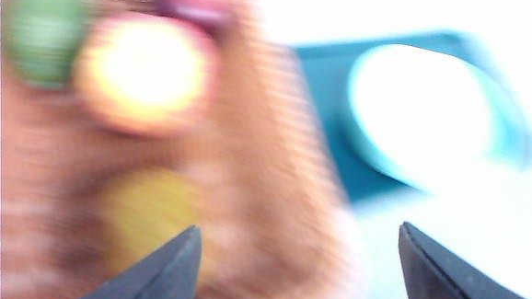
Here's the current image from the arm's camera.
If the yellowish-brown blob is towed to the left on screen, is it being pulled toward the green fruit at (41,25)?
Yes.
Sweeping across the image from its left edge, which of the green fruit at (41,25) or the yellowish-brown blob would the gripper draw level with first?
The green fruit.
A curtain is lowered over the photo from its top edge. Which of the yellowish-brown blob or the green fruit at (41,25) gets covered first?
The green fruit.
